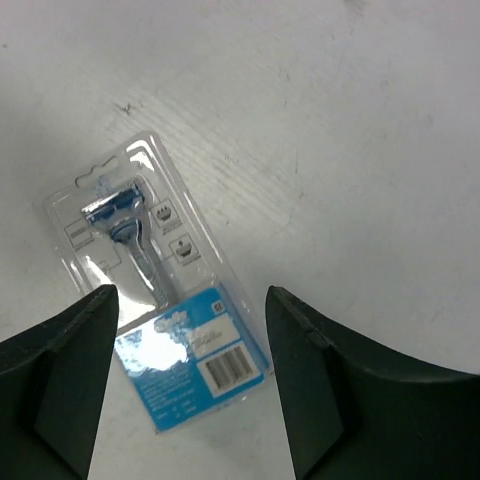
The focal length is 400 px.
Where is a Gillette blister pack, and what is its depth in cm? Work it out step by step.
Position in the image: (130, 230)
Edge pixels: (90, 163), (224, 404)
Size in pixels = sqrt((224 - 90)**2 + (404 - 163)**2) = 276 px
True size ~ 18.9 cm
Depth = focal length * true size / size in pixels = 400 * 18.9 / 276 = 27.4 cm
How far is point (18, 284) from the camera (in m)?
0.292
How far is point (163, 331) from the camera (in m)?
0.255
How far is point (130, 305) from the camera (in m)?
0.281
